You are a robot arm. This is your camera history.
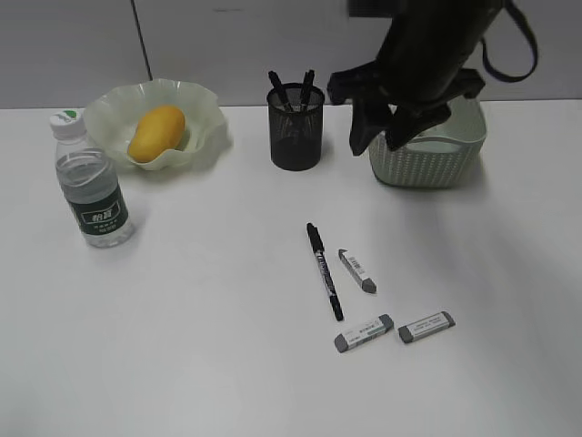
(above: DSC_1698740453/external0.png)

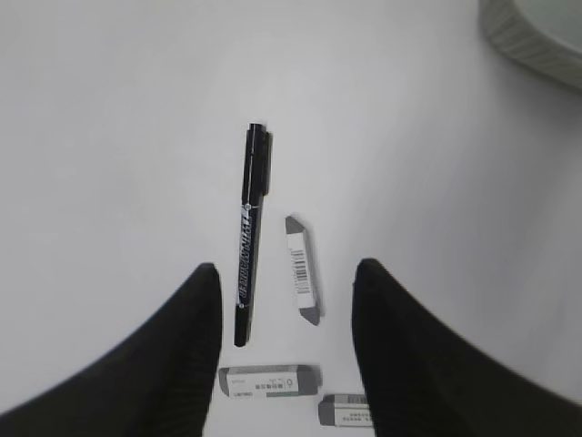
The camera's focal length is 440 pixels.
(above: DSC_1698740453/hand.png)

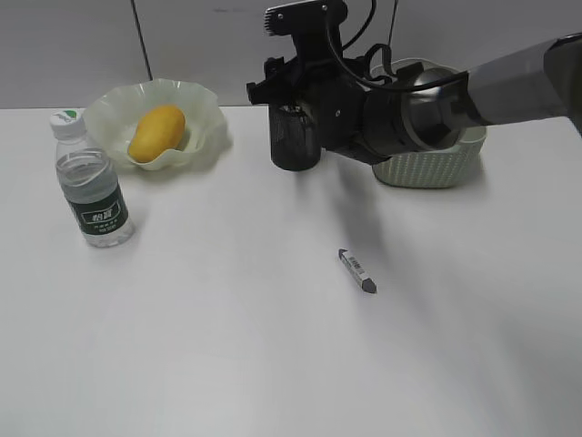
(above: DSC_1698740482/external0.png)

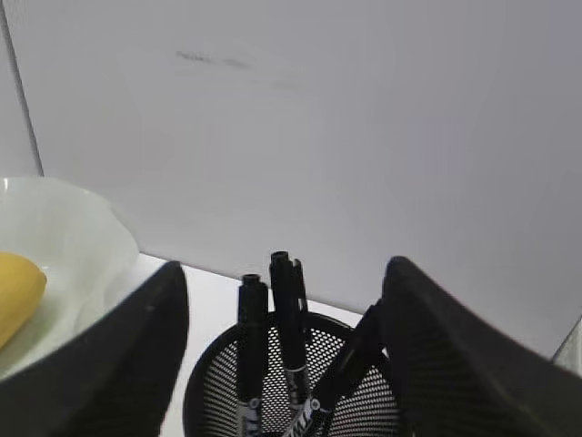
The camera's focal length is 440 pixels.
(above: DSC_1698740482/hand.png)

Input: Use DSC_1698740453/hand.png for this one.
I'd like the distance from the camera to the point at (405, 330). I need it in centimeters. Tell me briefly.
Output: 8.4 cm.
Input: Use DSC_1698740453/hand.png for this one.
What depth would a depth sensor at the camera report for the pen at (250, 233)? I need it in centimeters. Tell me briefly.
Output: Somewhere near 26.5 cm.
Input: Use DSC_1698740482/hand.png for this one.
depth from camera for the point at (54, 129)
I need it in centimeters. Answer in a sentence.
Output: The camera is 31.8 cm from the point at (54, 129).
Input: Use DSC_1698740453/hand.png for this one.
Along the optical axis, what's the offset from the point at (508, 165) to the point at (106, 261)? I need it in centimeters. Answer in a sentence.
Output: It's 4.5 cm deeper.
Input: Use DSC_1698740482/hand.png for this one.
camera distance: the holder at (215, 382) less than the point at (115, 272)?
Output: Yes.
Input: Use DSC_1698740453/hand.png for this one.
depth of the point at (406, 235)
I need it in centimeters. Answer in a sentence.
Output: Its depth is about 26.0 cm.
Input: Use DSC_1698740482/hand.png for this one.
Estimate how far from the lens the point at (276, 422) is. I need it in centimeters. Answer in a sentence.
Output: The camera is 20.6 cm from the point at (276, 422).
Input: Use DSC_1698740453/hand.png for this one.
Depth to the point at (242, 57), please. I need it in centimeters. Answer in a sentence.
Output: That's 25.9 cm.
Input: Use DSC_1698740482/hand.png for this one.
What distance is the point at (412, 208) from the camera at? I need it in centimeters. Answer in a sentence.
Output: That's 27.8 cm.
